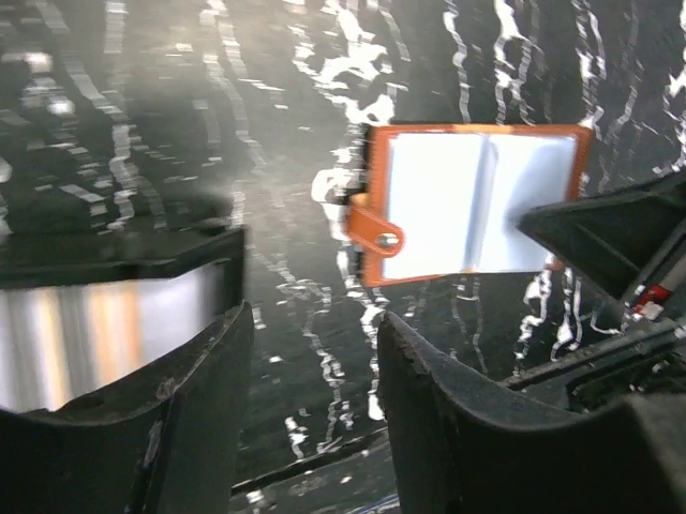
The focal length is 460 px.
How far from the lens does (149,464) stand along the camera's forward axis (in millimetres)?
61

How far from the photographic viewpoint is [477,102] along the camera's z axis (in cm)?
30.2

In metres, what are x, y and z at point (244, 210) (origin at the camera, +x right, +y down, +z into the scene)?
(-0.059, -0.028, 0.274)

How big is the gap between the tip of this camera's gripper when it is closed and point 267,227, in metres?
0.143

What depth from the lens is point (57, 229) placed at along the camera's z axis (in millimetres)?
242

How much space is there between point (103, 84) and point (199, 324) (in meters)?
0.139

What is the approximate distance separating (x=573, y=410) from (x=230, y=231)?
375 mm

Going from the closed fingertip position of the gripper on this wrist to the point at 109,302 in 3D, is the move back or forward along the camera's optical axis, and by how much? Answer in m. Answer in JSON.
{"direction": "forward", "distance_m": 0.083}

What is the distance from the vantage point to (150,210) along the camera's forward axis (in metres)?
0.256

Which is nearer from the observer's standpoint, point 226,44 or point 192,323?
point 226,44

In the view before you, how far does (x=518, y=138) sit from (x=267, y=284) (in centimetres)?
18.8

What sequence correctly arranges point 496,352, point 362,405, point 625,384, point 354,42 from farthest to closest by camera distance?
point 625,384, point 496,352, point 362,405, point 354,42

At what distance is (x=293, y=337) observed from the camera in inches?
12.40

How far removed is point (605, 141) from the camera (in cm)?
34.7

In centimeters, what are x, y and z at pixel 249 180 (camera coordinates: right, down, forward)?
(-5.5, -4.5, 26.9)

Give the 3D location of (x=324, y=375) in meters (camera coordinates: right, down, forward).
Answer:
(-0.014, 0.085, 0.334)

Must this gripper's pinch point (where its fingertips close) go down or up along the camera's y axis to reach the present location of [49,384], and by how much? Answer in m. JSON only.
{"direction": "down", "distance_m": 0.048}

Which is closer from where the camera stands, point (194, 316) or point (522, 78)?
point (194, 316)

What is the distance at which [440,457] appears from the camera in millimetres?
76

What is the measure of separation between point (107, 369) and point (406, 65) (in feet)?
0.796

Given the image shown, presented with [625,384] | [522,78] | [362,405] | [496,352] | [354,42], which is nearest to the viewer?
[354,42]

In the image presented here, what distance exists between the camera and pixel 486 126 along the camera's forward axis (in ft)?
0.998

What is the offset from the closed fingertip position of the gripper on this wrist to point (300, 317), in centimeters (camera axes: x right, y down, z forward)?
(-1.9, 2.2, 16.3)

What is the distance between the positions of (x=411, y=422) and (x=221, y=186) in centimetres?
20.1

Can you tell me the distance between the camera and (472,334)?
1.208ft

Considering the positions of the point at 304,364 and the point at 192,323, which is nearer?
the point at 192,323

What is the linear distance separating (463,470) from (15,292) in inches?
9.09
